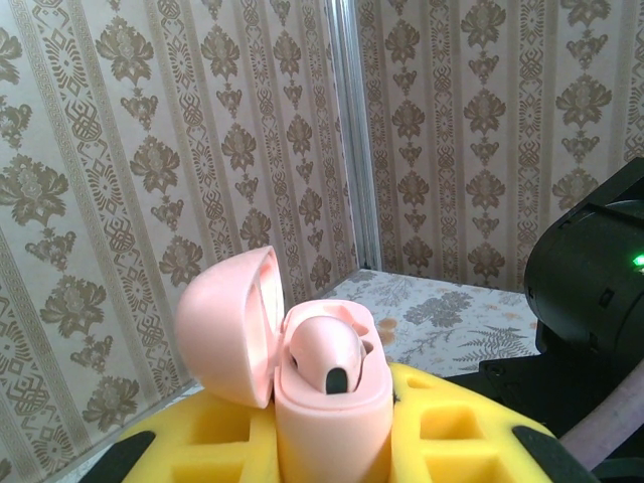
Operator: The spot occupied by the earbud at x=327, y=349 is where the pink charging case at x=233, y=331 needs to end up; what move in the camera's left/right, up/down and forward/back directions gets it there? I need it in centimeters.
Robot: Right by 1.4 cm, then down by 0.4 cm, then forward by 0.4 cm
Operator: Is the earbud less than 2.4 cm in width?
Robot: Yes
